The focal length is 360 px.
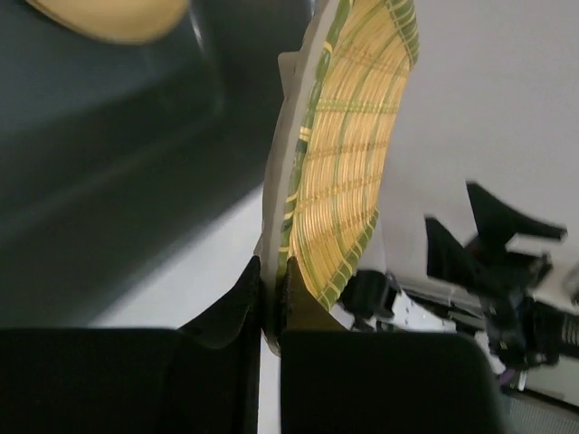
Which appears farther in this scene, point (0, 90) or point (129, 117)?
point (129, 117)

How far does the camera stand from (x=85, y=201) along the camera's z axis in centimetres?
31.4

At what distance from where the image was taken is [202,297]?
1.513 ft

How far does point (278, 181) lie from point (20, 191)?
0.269 m

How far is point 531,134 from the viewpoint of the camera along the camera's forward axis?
610mm

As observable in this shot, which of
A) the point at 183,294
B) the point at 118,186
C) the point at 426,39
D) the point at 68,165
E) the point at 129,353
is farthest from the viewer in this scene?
the point at 426,39

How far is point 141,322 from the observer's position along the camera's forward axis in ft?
1.284

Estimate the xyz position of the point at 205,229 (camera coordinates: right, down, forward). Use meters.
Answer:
(-0.063, 0.007, 0.267)

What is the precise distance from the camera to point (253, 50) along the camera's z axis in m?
0.387

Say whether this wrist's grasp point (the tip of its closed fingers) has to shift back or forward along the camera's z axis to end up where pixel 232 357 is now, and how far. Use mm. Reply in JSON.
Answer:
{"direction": "back", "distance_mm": 99}

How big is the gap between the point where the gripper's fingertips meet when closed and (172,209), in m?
0.167

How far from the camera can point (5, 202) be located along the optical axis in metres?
0.272

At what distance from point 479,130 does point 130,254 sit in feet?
2.117

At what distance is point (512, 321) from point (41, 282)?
0.480 m

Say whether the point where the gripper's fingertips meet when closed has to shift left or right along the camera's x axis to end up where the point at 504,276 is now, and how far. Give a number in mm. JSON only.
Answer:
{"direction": "right", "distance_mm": 258}

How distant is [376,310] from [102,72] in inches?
20.41

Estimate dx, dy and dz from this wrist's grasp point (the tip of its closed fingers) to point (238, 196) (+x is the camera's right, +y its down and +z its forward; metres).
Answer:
(-0.036, -0.036, 0.141)

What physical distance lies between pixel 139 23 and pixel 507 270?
1.546 ft

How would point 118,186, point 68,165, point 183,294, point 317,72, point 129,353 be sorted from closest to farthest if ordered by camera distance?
1. point 129,353
2. point 317,72
3. point 68,165
4. point 118,186
5. point 183,294

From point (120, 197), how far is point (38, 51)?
127 mm

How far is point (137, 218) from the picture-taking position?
285mm

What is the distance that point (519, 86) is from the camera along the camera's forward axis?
1.906 feet

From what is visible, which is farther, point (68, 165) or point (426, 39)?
point (426, 39)

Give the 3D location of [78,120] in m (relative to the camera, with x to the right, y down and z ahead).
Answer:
(-0.183, -0.086, 0.305)

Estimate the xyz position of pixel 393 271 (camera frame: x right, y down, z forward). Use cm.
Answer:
(28.8, 14.3, 98.8)

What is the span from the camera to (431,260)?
0.442m

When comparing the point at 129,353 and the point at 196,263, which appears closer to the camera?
the point at 129,353
